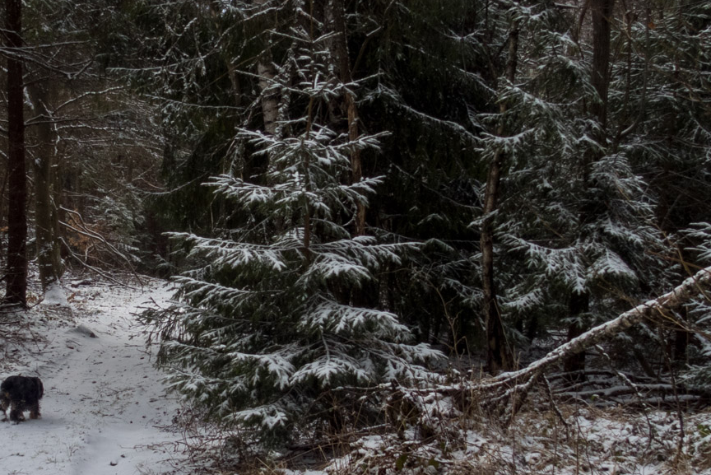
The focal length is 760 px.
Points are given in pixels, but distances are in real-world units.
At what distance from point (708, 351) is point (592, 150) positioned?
311 centimetres

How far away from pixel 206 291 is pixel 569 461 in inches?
140

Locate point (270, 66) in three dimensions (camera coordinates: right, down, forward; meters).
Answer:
(-1.11, -2.11, 9.80)

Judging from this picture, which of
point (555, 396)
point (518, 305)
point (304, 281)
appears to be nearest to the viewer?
point (304, 281)

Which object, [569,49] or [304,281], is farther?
[569,49]

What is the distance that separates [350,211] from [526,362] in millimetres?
5084

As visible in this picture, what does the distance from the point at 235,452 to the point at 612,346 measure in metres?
5.99

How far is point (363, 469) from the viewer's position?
6.29 metres

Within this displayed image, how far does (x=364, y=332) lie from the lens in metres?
7.09

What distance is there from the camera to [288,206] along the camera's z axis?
22.6 feet

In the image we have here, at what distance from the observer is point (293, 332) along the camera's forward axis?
286 inches

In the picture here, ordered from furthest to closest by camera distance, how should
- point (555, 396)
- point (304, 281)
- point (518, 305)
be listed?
point (518, 305) > point (555, 396) > point (304, 281)

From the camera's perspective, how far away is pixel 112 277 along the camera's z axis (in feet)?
78.5

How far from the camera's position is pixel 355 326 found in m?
6.88

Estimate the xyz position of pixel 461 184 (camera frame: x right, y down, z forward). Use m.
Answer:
(1.47, -0.72, 11.56)

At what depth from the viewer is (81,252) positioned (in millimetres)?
24405

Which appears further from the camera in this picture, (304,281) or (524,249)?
(524,249)

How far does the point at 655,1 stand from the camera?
42.0ft

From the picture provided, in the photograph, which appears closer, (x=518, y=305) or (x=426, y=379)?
(x=426, y=379)

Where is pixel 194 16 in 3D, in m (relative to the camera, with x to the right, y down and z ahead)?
(-2.31, -3.08, 10.95)

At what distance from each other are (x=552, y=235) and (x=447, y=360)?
13.3 ft

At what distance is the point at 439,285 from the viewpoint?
10731 mm

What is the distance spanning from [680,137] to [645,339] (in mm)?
2988
